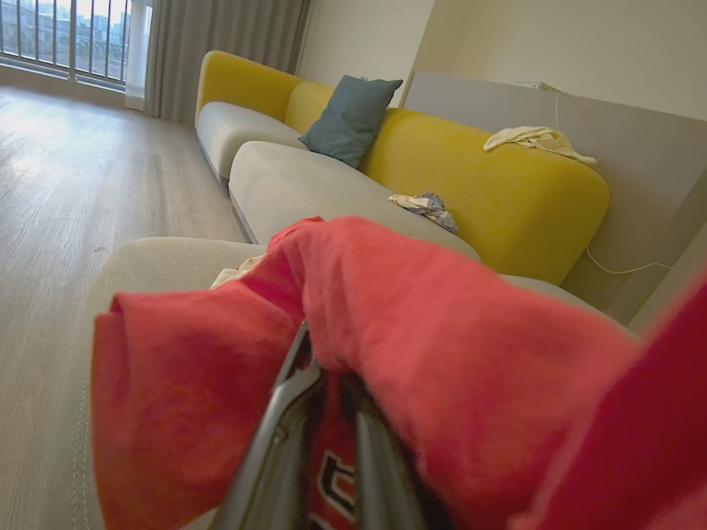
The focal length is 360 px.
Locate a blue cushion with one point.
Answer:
(350, 118)

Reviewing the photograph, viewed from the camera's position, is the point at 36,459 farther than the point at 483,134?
No

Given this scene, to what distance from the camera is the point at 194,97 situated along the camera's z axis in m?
3.26

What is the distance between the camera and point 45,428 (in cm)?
57.0

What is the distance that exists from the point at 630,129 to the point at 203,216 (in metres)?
1.56

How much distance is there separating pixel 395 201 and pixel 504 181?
340 millimetres

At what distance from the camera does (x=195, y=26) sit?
3.03 metres

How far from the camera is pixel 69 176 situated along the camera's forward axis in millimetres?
1485

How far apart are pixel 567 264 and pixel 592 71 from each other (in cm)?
93.5

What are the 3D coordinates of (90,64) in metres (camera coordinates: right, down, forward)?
(-2.221, -1.700, 2.887)

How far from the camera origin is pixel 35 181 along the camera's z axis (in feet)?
4.41

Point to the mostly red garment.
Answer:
(413, 330)

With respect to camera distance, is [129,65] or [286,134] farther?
[129,65]

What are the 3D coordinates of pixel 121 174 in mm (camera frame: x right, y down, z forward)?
(-1111, -432, 1669)

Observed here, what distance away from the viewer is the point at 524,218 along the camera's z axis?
1088 millimetres

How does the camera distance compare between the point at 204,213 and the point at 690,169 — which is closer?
the point at 690,169

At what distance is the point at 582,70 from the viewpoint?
1.57 meters

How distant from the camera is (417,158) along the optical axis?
1489mm

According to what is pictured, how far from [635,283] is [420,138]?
0.89 m
